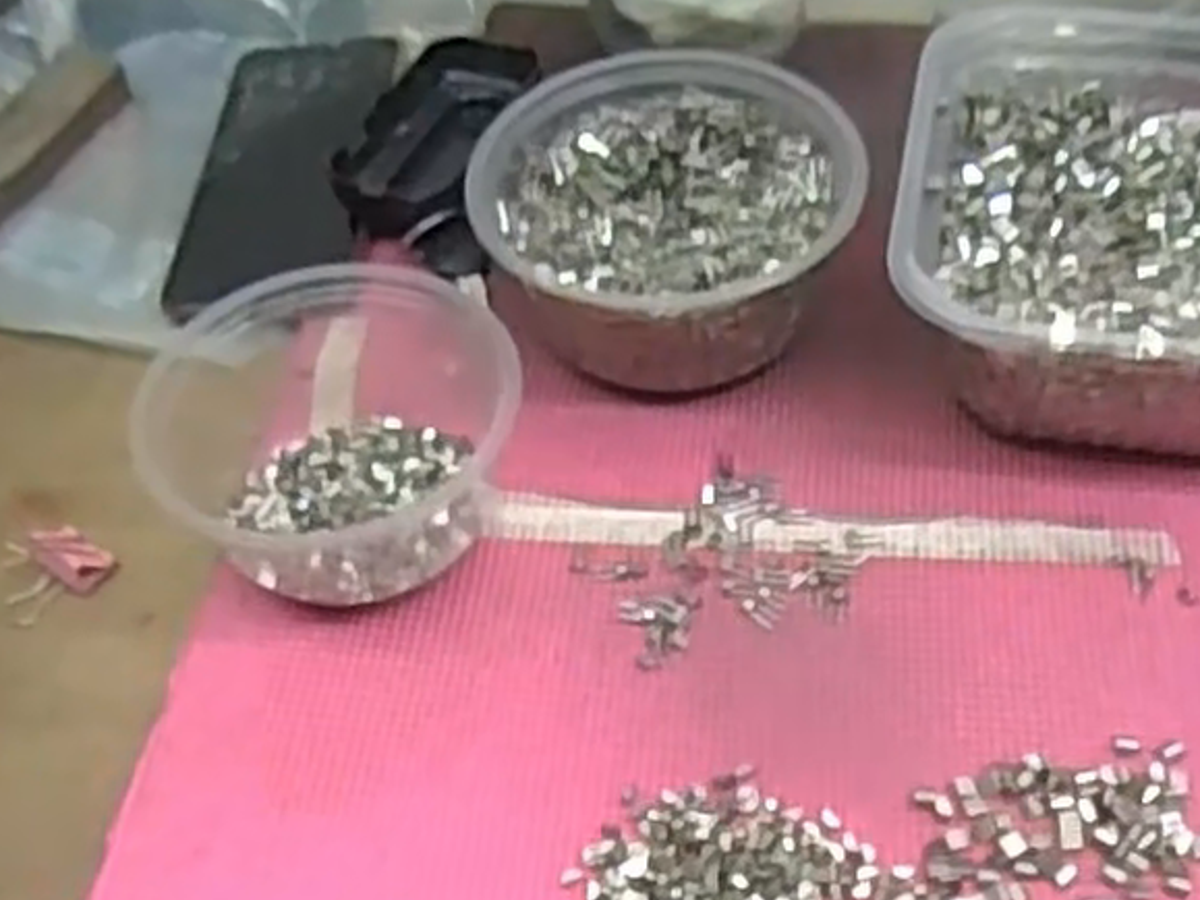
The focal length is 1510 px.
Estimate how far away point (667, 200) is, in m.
0.508
